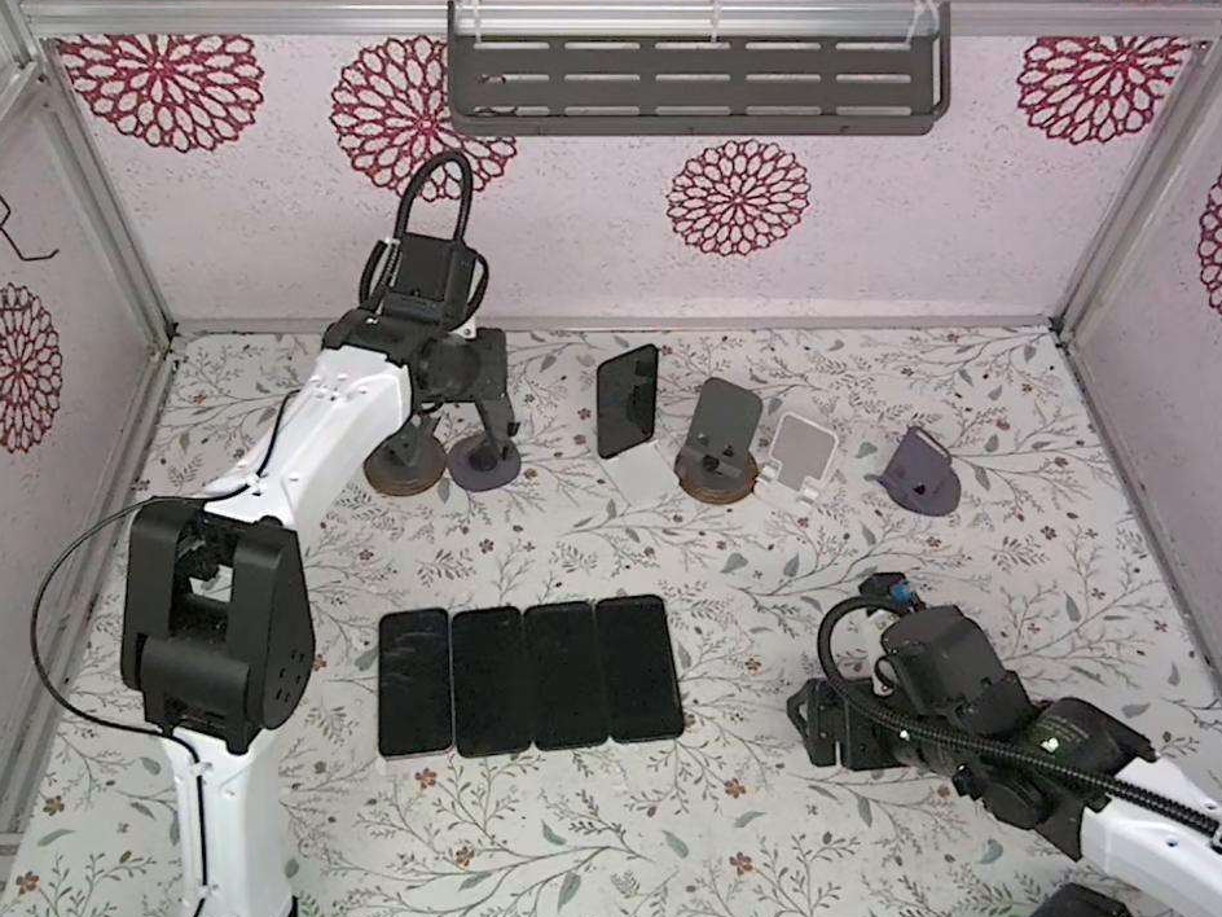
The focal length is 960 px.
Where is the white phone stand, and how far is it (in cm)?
(646, 481), 108.5 cm
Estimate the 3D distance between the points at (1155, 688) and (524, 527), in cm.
64.4
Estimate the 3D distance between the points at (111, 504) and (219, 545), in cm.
65.0
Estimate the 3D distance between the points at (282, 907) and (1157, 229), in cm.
113.7
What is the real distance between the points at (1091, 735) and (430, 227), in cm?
87.3
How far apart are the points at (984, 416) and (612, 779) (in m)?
0.626
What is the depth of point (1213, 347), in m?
1.024
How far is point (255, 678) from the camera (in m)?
0.533
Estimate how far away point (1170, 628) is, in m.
0.975
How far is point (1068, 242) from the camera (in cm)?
119.9
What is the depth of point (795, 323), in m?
1.278
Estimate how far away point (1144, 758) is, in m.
0.564
